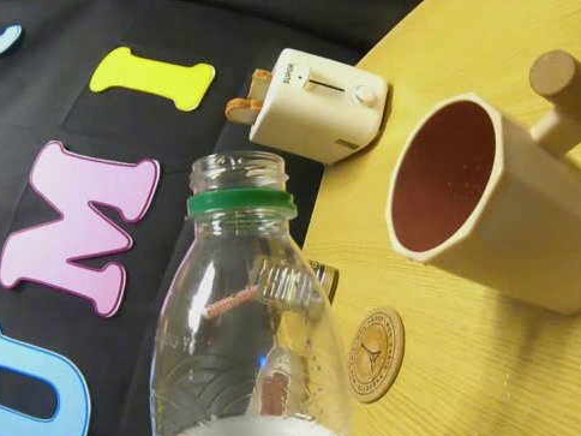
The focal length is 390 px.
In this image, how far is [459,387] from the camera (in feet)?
0.744

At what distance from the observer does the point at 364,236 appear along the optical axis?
0.489 metres

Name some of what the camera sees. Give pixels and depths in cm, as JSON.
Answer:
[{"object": "cream mug", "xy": [504, 204], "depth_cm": 12.0}, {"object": "round coaster", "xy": [376, 353], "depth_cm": 34.0}, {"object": "small cream toaster", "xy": [318, 105], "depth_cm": 50.3}]

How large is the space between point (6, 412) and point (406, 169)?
2.900 ft

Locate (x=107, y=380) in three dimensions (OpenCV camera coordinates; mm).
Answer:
(-362, 349, 647)

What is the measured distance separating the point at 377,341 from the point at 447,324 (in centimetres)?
9.7

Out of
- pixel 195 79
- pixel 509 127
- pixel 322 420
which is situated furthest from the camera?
pixel 195 79

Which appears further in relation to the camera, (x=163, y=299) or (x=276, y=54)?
(x=276, y=54)

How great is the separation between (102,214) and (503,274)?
75.9 cm

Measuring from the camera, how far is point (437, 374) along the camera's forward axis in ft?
0.835

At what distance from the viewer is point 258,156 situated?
115 mm

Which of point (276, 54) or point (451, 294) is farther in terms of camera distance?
point (276, 54)

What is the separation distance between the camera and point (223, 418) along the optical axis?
85mm

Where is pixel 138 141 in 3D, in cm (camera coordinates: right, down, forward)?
(-32.1, -20.5, 80.3)

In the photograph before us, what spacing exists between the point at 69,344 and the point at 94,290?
13.6cm

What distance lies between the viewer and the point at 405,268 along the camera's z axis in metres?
0.363

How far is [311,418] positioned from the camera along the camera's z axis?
3.53 inches

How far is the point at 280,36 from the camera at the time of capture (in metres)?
0.968
